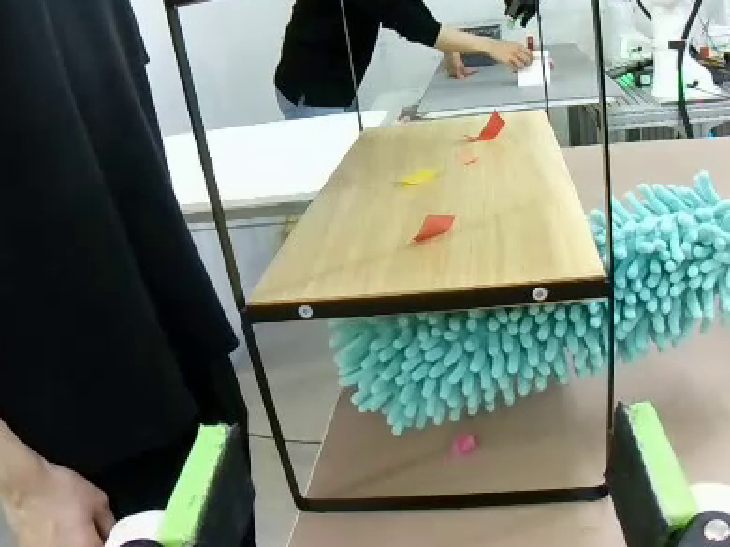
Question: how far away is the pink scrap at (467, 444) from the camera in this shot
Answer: Approx. 474mm

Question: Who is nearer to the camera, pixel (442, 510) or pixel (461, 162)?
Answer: Pixel (442, 510)

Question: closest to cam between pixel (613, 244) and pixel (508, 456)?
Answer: Pixel (613, 244)

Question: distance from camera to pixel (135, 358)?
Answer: Approx. 533mm

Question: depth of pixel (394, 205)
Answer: Approx. 479mm

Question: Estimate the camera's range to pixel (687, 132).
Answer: Approx. 1774mm

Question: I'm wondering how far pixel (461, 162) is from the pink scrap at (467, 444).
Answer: Approx. 226mm

